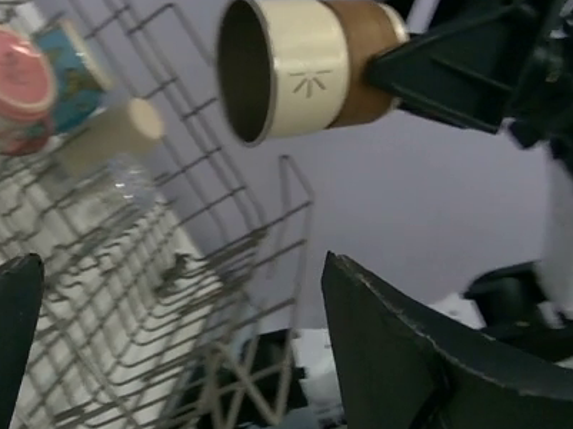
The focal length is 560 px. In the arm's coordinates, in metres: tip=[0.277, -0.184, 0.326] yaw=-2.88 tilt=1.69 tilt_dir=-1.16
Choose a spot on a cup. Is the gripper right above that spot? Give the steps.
Cup: pixel (305, 66)
Spot straight below the gripper: left of the picture
Gap right in the picture ≈ 0.037 m
Gap up in the picture ≈ 0.141 m
Picture right, in the arm's axes = (cos(yaw), sin(yaw)) = (cos(-2.88), sin(-2.88)) = (-0.966, -0.259)
Picture up, in the arm's axes = (-sin(yaw), cos(yaw)) = (0.259, -0.966)
Move = gap right × picture right + gap up × picture up = 0.037 × (-0.966, -0.259) + 0.141 × (0.259, -0.966) = (0.001, -0.146) m
Goal = tip + move = (0.277, -0.184) + (0.001, -0.146) = (0.278, -0.330) m
Distance to move = √(0.001² + (-0.146)²) = 0.146 m
Lined up (within 0.02 m)? 0.146 ≥ 0.02, so no
